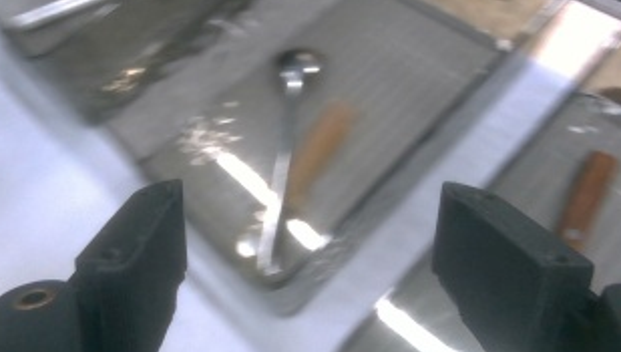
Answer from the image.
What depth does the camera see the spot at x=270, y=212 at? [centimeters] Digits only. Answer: 27.6
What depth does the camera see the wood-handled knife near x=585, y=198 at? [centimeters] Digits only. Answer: 26.2
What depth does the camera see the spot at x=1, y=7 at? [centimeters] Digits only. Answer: 34.6
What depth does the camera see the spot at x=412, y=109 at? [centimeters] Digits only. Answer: 31.1
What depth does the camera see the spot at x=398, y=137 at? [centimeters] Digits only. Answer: 30.0
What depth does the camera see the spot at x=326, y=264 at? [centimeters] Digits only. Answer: 25.9
